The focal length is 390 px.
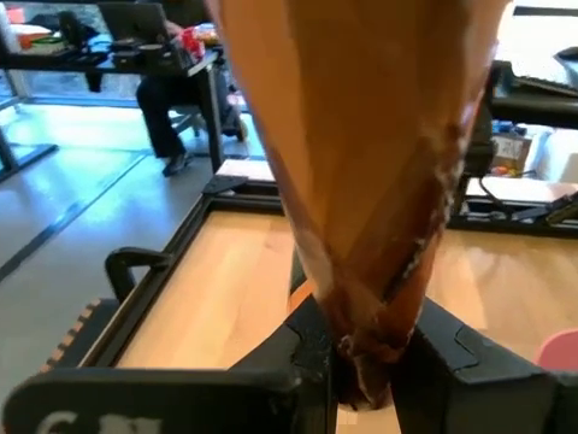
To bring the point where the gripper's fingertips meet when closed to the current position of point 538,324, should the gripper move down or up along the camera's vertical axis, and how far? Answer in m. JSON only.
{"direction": "down", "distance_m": 0.100}

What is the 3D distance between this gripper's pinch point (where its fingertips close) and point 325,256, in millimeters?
53

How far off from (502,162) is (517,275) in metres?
2.271

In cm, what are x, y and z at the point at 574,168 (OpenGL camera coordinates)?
(160.5, 27.5, -204.2)

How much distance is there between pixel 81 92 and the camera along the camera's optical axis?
3.515 metres

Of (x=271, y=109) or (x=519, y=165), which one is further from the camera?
(x=519, y=165)

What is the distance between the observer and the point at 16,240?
1985 millimetres

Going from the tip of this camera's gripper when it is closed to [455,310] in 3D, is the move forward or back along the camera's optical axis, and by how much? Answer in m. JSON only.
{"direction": "forward", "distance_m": 0.325}

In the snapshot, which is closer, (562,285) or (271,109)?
(271,109)

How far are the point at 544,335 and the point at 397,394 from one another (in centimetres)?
41.3

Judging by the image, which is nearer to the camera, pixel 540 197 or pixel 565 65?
pixel 540 197

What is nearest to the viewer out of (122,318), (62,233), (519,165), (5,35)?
(122,318)

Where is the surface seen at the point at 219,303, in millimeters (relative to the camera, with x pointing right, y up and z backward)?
(-79, -100, -459)

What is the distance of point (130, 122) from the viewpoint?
3.259m

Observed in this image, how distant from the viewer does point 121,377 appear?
3.7cm

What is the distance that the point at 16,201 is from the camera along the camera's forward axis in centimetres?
229.0

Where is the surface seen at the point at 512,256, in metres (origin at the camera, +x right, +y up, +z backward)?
(0.306, -0.054, -0.507)

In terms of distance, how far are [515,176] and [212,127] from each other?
6.167 feet

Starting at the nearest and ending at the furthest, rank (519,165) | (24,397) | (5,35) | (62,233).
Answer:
(24,397) → (5,35) → (62,233) → (519,165)

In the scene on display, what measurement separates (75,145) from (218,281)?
2.857 meters

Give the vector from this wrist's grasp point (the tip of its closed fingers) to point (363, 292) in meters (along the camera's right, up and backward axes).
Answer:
(-0.008, 0.008, 0.046)

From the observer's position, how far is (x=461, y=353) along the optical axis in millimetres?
61

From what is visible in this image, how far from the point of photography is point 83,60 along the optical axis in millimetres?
1761

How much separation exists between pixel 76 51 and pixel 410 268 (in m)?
2.208

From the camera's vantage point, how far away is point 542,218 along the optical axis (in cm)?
52.9

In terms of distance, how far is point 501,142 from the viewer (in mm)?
2415

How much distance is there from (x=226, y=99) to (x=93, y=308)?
128.9 centimetres
